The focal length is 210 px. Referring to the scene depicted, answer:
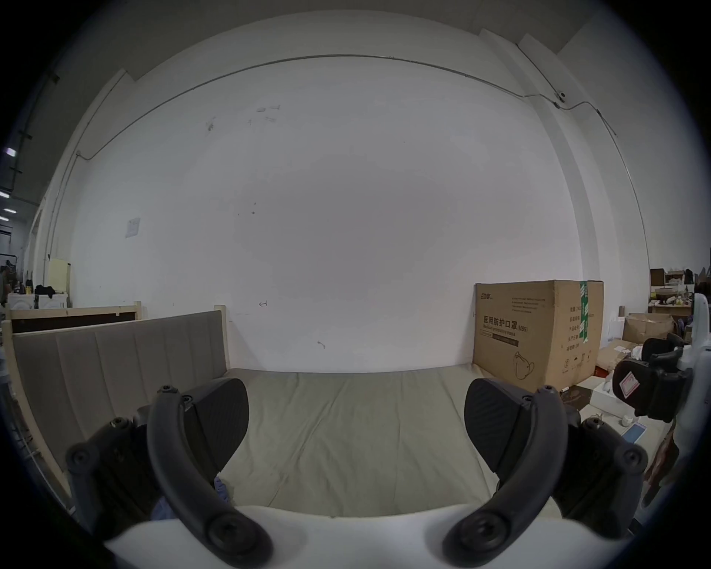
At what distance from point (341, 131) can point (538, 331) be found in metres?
1.580

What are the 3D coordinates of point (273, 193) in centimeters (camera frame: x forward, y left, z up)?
(114.1, 50.2, 55.9)

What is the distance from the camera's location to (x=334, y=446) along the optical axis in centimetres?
49.4

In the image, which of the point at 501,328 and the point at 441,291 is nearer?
the point at 501,328

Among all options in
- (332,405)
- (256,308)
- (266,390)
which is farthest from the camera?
(256,308)

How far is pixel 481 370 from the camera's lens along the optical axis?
99.1 cm

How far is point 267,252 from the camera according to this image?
3.705 ft

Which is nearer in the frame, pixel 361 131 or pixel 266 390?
pixel 266 390

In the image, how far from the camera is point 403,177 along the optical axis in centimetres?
117.4

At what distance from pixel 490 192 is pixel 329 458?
1.682 meters

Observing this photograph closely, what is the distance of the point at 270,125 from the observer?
1.154 m

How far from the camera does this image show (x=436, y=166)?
118.3 cm

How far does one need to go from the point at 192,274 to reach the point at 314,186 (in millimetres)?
964

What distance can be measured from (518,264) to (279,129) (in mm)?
1931

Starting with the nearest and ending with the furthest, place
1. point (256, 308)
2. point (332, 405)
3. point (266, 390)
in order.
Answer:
1. point (332, 405)
2. point (266, 390)
3. point (256, 308)

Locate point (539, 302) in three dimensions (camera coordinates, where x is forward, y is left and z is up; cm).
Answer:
(64.7, -75.1, -6.8)

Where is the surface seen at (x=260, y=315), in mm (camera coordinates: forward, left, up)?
(1116, 541, -170)

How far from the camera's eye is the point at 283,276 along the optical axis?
1130 millimetres

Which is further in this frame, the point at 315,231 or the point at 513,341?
the point at 315,231

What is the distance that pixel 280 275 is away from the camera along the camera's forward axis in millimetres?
1129

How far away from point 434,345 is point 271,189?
4.437 feet

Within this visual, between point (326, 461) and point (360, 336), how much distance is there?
743mm

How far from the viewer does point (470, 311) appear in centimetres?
117.1
